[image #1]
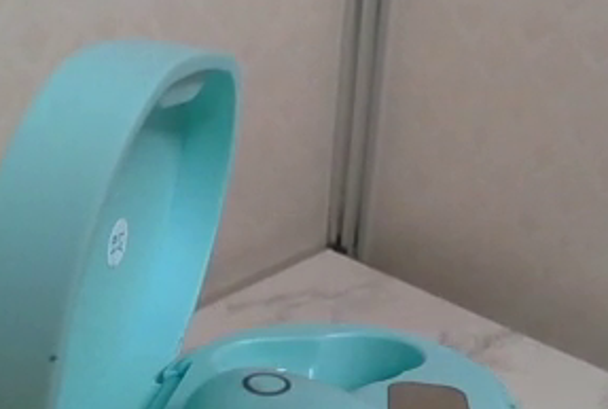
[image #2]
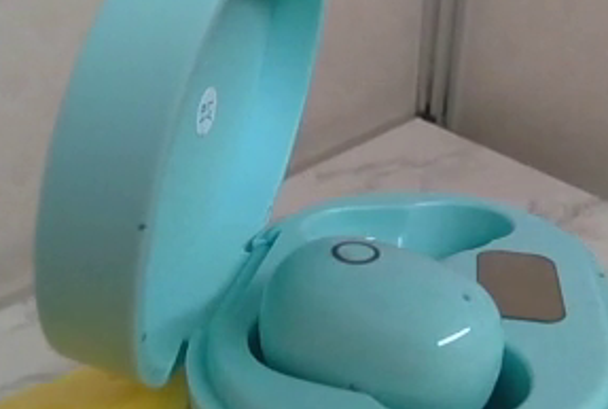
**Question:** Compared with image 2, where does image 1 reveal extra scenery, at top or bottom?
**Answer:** Top

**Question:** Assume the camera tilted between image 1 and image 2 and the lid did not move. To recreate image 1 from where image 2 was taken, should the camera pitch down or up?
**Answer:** Up

